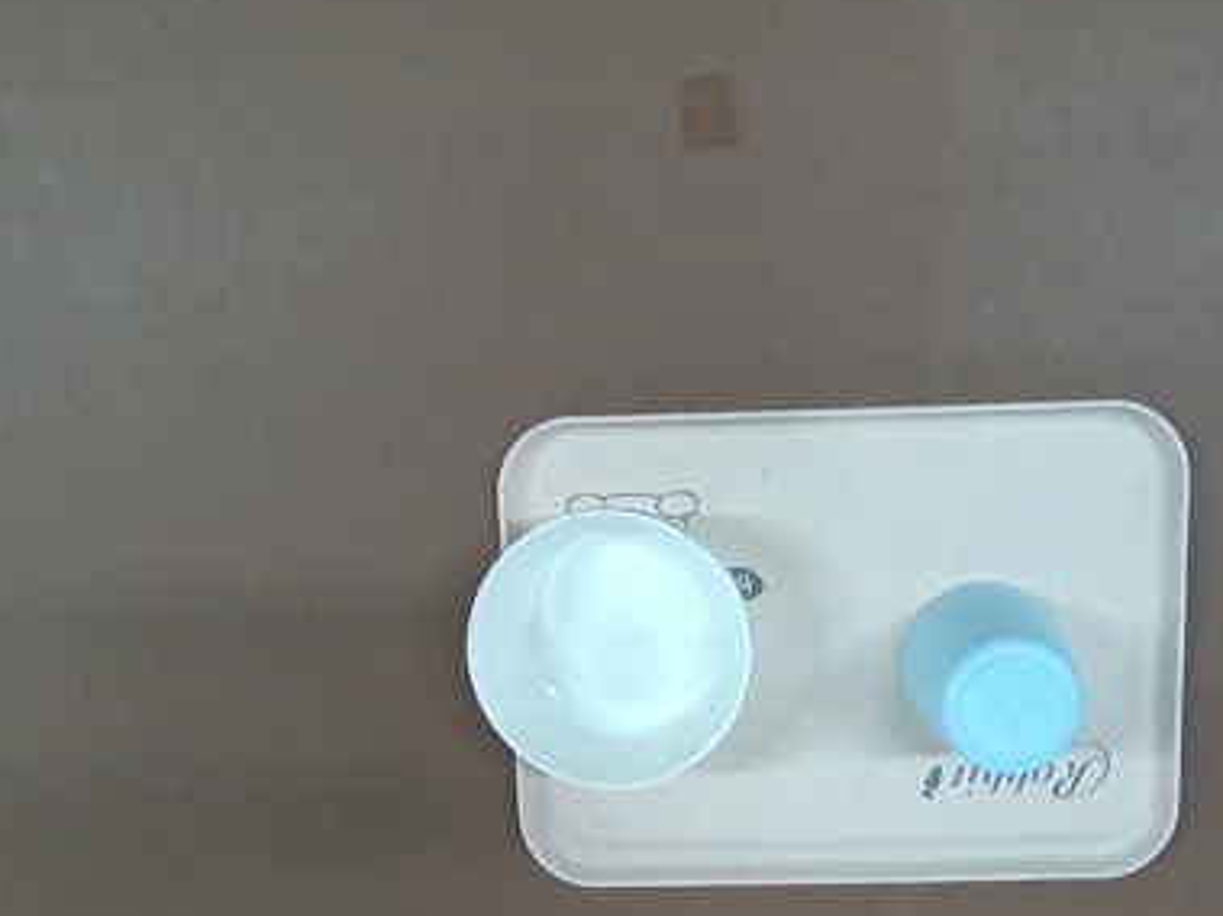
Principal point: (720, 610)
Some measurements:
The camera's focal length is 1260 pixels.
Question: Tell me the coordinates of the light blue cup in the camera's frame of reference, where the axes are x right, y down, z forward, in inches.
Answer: (4.1, 1.1, 19.2)

